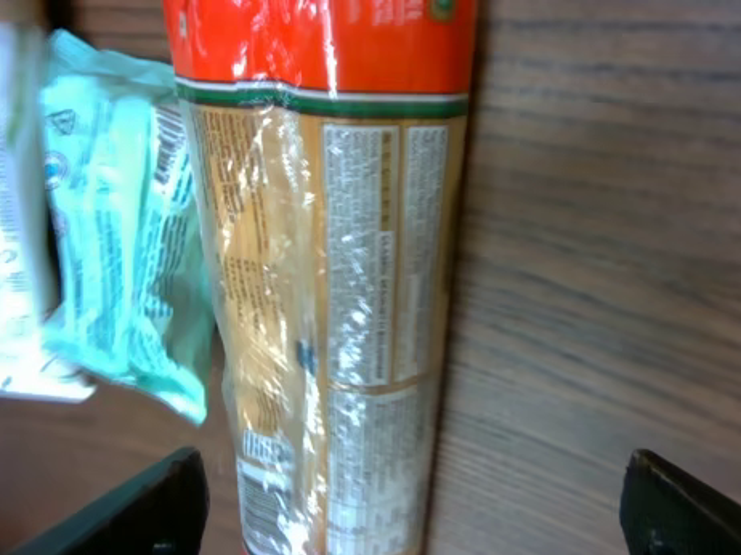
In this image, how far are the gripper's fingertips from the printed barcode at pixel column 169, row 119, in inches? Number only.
5.0
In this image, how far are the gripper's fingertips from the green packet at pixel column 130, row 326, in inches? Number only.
5.4
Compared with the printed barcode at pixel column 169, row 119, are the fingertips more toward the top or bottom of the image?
bottom
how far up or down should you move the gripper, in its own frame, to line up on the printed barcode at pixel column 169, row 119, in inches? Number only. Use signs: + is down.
-2.1
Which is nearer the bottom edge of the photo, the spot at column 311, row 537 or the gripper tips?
the spot at column 311, row 537
